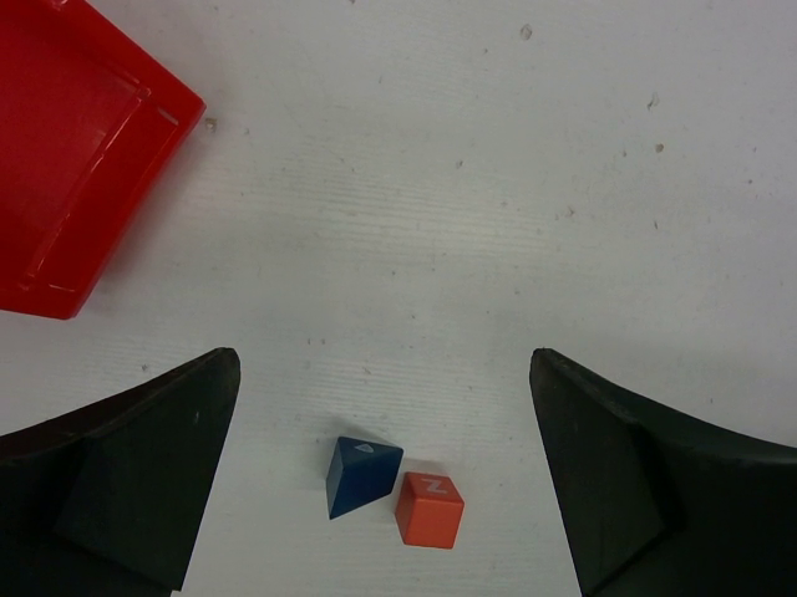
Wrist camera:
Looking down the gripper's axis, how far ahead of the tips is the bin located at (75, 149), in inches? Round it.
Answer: 5 inches
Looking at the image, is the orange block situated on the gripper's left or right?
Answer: right
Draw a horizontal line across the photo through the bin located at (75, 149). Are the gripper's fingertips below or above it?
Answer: below
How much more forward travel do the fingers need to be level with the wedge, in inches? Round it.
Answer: 1 inch
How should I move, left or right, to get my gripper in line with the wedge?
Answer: left
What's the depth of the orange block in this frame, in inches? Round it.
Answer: 10 inches
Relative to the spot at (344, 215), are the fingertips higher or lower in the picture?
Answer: lower
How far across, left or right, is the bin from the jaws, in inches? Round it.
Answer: 6 inches left
